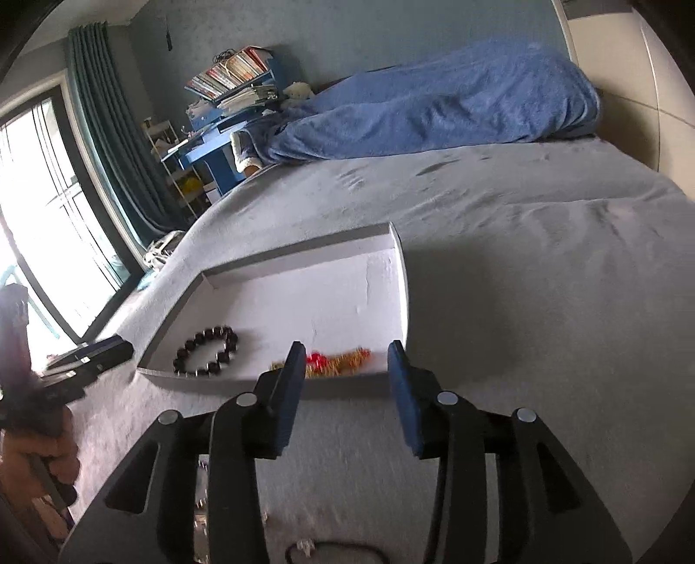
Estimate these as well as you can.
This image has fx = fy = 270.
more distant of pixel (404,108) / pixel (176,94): pixel (176,94)
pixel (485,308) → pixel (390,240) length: 5.4 inches
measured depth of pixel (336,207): 19.2 inches
